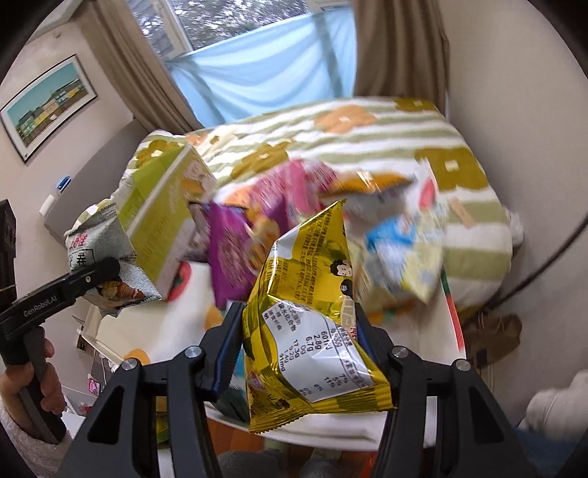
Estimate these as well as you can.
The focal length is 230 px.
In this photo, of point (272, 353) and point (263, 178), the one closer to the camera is point (272, 353).
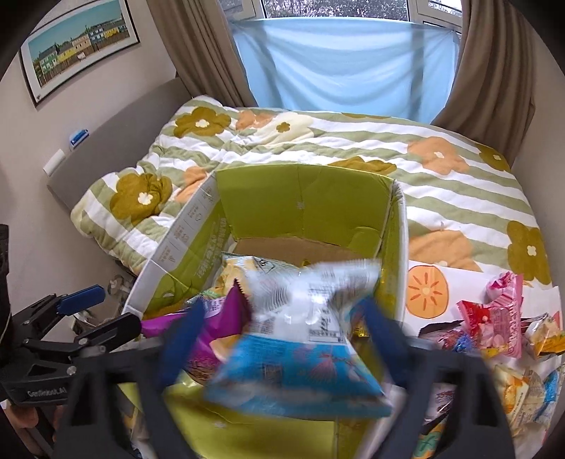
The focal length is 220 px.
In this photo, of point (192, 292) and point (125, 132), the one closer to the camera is point (192, 292).
